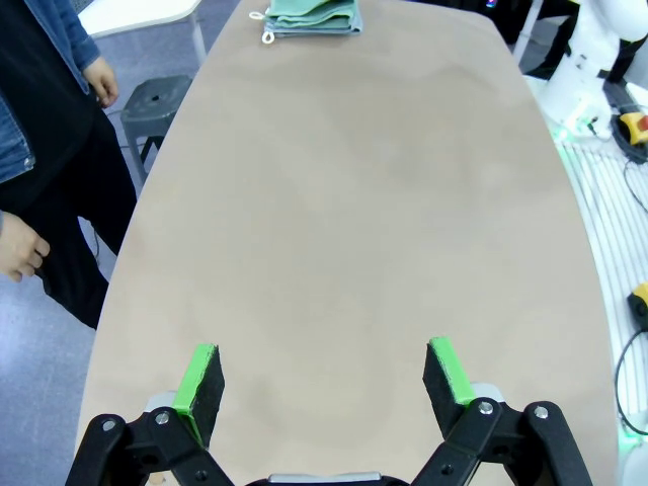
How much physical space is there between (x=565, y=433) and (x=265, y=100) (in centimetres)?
54.3

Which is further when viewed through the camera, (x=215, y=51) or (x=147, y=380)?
(x=215, y=51)

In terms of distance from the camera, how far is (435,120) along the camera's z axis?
0.501 meters

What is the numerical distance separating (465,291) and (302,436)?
0.225m

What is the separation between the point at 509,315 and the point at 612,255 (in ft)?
1.349

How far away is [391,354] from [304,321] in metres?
0.092

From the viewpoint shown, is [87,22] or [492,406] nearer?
[492,406]

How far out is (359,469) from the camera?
0.955ft

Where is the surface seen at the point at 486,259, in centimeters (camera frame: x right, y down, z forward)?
(18.8, 1.1, 39.4)

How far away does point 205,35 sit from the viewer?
215.7 cm

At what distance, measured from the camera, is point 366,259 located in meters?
0.393

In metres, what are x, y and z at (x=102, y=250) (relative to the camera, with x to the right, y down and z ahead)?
(-0.966, 0.003, 1.415)

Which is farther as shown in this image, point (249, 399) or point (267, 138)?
point (267, 138)

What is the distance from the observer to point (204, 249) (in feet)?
1.305

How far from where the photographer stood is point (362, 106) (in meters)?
0.511

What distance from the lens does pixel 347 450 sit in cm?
30.0

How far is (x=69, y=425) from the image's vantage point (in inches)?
41.14

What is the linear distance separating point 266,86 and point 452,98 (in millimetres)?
295

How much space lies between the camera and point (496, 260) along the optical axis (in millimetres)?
393

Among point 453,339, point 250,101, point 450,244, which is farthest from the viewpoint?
point 250,101

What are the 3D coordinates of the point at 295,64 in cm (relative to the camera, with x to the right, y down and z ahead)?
(-4.7, -31.4, 56.7)

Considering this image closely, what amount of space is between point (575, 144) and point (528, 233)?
48.6 centimetres

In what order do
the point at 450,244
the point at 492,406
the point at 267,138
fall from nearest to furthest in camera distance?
the point at 492,406 → the point at 450,244 → the point at 267,138
